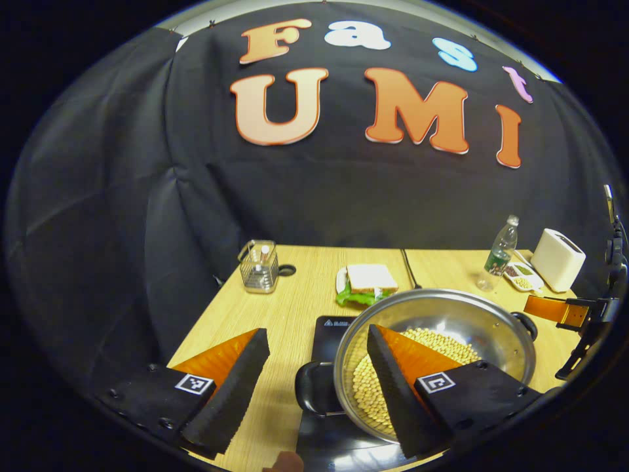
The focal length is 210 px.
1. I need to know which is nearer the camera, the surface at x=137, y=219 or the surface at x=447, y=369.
The surface at x=447, y=369, I think.
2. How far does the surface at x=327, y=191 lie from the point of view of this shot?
Depth: 0.652 meters.
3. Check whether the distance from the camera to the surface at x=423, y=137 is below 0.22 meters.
no
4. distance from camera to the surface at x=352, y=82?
0.472 meters.
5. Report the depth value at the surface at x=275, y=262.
Its depth is about 0.469 meters.
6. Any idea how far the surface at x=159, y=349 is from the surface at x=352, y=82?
Estimated: 1.201 meters.
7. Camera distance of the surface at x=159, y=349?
Estimated at 0.489 meters.
